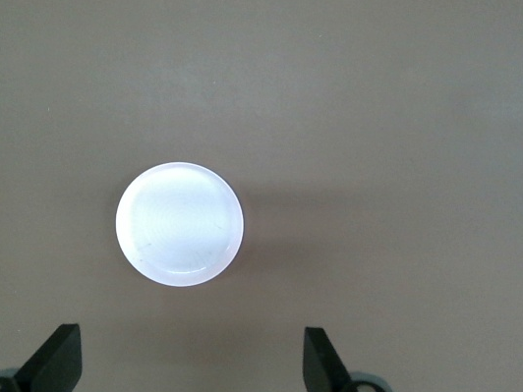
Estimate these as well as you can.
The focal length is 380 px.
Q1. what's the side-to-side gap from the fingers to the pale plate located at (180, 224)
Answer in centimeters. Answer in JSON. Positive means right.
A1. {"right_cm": -4.5}

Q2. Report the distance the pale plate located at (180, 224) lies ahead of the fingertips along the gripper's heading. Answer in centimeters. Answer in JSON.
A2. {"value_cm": 40.5}

